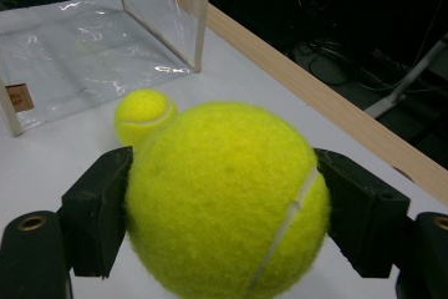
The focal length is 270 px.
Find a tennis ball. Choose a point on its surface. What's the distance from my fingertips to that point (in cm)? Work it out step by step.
Where the fingertips would meet: at (220, 164), depth ≈ 11.2 cm
Tennis ball: at (227, 194), depth ≈ 6.8 cm
Forward = object depth - fingertip depth = 6.8 - 11.2 = -4.4 cm
Right of the fingertips ≈ -0.2 cm
Down from the fingertips ≈ 0.5 cm
Distance = √(forward² + right² + down²) = √((-4.4)² + (-0.2)² + 0.5²) = 4.4 cm
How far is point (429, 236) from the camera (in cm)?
5.8
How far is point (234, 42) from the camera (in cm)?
49.9
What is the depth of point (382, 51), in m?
1.687
